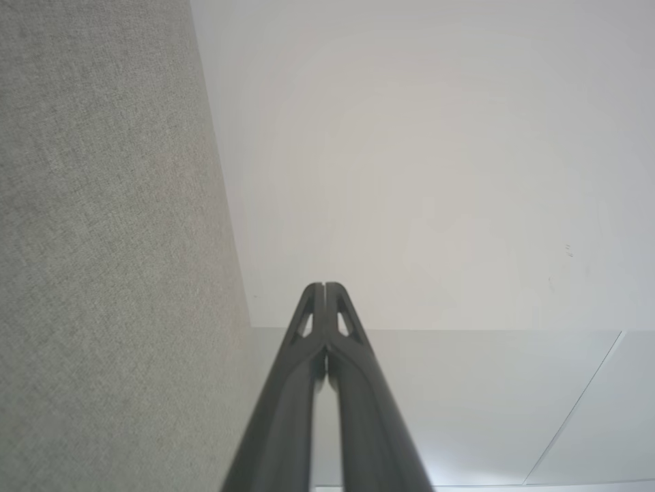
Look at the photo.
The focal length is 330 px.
farther target (the spot at (152, 123), the spot at (27, 161)): spot at (152, 123)
depth of the spot at (450, 31) (millimeters): 412
additional distance the spot at (492, 189) beyond the spot at (188, 37) (millimeters): 157
camera range to the spot at (454, 29) (millimeters): 412
